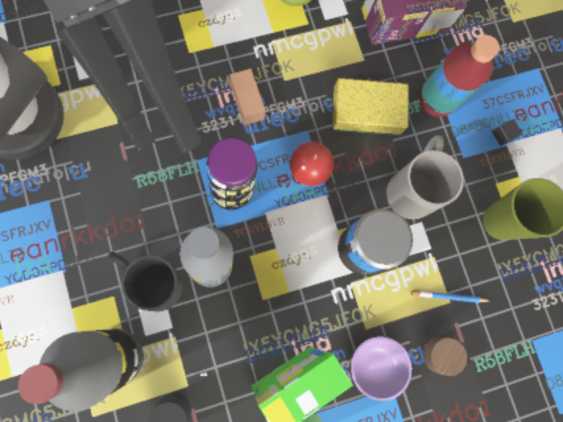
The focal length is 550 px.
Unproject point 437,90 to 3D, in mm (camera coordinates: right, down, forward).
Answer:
(218, -169, 773)

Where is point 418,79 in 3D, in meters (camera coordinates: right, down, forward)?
(0.209, -0.200, 0.841)

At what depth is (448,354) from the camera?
2.403 ft

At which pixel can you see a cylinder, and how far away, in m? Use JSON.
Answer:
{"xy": [444, 356], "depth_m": 0.731}

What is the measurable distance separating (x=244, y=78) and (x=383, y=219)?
285 mm

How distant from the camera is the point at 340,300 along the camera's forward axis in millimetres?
765

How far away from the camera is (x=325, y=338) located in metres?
0.752

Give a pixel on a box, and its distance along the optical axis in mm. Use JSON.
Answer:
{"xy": [413, 5], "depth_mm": 781}

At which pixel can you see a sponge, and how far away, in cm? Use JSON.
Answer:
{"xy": [369, 107], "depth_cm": 78.5}

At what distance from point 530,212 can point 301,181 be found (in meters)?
0.326

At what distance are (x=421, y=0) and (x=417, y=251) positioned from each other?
0.356m

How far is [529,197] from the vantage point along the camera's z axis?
2.508ft

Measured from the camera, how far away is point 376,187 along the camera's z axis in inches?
31.54

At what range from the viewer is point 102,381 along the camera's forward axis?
52.3 centimetres

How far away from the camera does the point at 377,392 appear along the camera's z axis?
73.2cm

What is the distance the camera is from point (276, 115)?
80.8cm

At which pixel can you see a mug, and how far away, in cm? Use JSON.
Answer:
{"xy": [149, 282], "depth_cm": 74.0}
